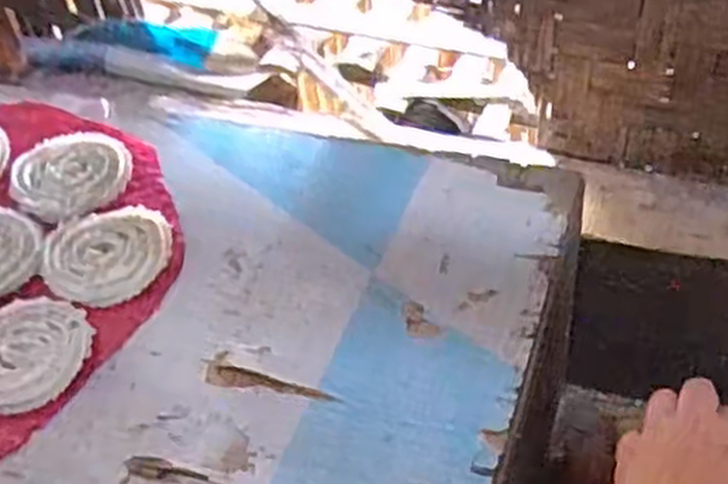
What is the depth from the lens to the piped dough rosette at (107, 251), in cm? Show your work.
Edge pixels: (42, 256), (172, 256)
Actual span parallel to the image plane ≈ 8.3 cm
Span in pixels = 172 − 42 = 130 px
Focal length ≈ 880 px
Depth = focal length × actual span / span in pixels = 880 × 8.3 / 130 = 56.2 cm
